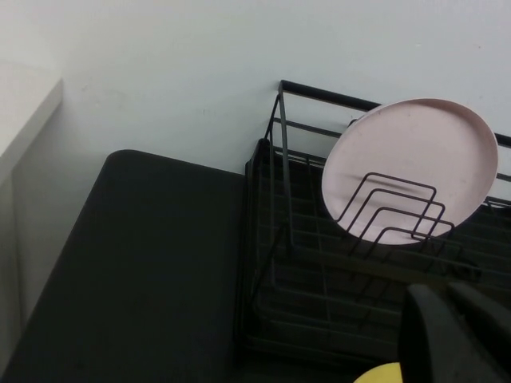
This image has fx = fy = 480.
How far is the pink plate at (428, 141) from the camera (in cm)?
54.2
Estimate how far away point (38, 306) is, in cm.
46.2
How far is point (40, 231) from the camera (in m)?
0.891
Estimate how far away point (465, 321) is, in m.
0.092
